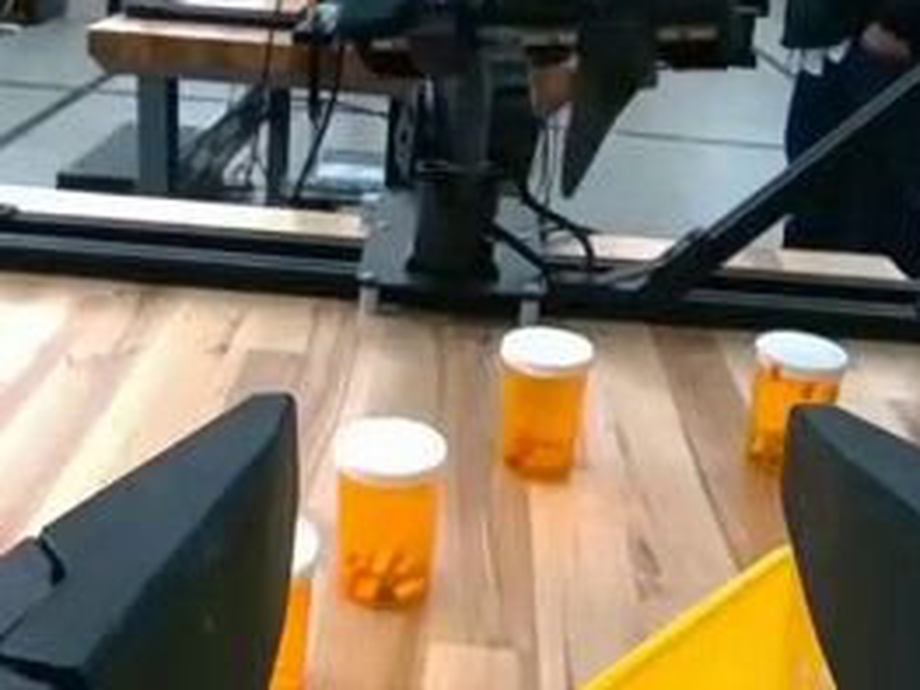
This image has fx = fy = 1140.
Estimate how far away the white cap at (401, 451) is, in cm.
45.2
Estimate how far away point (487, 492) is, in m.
0.55
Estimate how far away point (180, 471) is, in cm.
8.7
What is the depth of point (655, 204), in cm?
304.5
